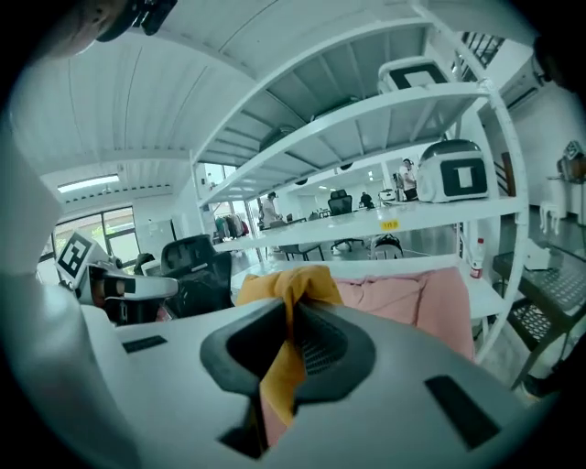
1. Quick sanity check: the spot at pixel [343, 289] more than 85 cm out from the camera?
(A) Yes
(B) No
B
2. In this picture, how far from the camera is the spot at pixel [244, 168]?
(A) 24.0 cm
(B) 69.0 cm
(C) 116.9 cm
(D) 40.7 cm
B
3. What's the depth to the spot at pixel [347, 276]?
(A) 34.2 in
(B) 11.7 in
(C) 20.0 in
A
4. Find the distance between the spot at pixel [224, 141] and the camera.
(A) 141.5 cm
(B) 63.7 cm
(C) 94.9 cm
C
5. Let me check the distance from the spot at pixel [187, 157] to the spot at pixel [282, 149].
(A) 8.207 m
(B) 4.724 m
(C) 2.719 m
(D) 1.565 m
C
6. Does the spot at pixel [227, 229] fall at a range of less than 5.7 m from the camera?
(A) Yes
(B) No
A
